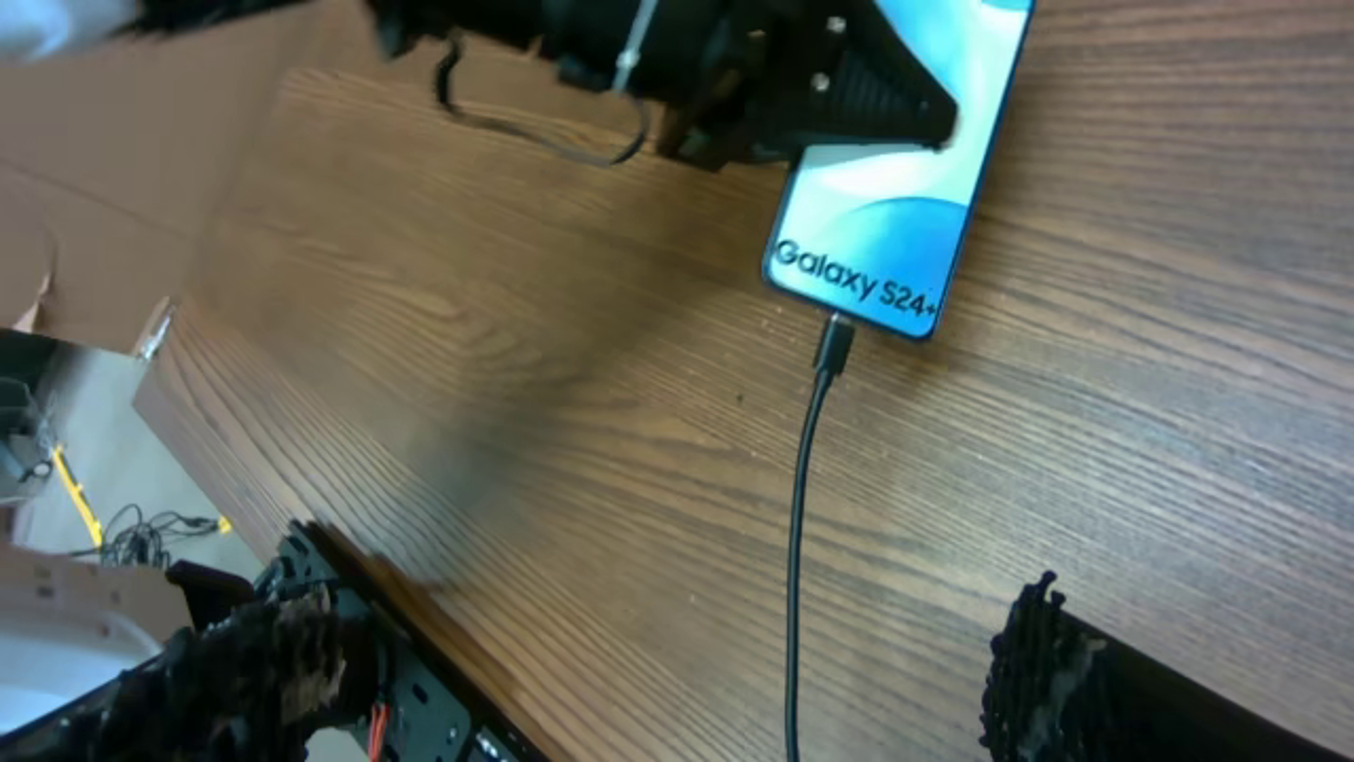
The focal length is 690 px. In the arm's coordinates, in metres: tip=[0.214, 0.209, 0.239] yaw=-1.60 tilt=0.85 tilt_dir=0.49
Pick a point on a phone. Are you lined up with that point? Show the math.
Phone: pixel (876, 204)
Where the gripper would land if lowered vertically: (946, 593)
Error right in the image ≈ 0.004 m
Error up in the image ≈ 0.141 m
Image right, in the arm's axes = (cos(yaw), sin(yaw)) = (cos(-1.60), sin(-1.60)) = (-0.029, -1.000)
Image up, in the arm's axes = (-sin(yaw), cos(yaw)) = (1.000, -0.029)
Move = error right * image right + error up * image up = 0.004 * (-0.029, -1.000) + 0.141 * (1.000, -0.029) = (0.141, -0.008) m
Goal = tip + move = (0.214, 0.209) + (0.141, -0.008) = (0.355, 0.201) m
Distance to move = sqrt(0.141^2 + (-0.008)^2) = 0.141 m
Lined up (within 0.02 m)? 0.141 >= 0.02, so no
